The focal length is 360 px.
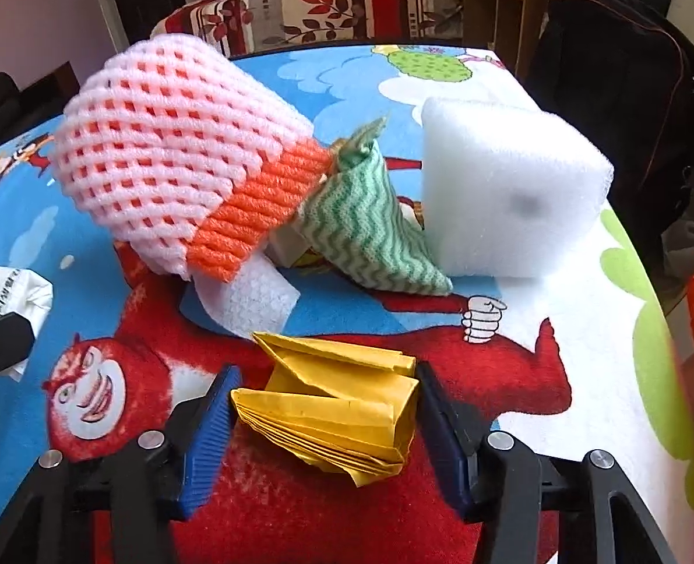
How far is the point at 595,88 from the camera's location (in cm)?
54.5

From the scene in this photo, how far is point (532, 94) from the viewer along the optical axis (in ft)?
2.425

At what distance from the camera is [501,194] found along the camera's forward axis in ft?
0.379

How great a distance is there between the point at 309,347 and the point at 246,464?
5.0cm

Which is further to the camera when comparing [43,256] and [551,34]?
[551,34]

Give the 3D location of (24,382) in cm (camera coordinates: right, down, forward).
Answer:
(-17.9, 5.7, 13.3)

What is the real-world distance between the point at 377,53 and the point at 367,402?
1.272 ft

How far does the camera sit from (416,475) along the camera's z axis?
108 mm

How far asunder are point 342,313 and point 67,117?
0.478ft

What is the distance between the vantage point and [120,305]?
6.35 inches

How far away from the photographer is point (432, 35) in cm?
169.4

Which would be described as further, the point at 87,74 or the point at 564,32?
the point at 87,74

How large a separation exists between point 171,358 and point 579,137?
19.8cm

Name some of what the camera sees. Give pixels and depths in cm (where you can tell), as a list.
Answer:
- white foam block (503, 189): 11.4 cm
- folded yellow paper wad (334, 411): 9.8 cm
- green zigzag cloth (370, 231): 12.7 cm
- black chair (615, 73)

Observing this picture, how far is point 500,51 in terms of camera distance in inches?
50.17

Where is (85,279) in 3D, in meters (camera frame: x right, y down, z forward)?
(-0.157, -0.002, 0.176)

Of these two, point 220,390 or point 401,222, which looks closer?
point 220,390

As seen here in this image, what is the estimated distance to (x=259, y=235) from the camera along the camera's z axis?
0.397ft
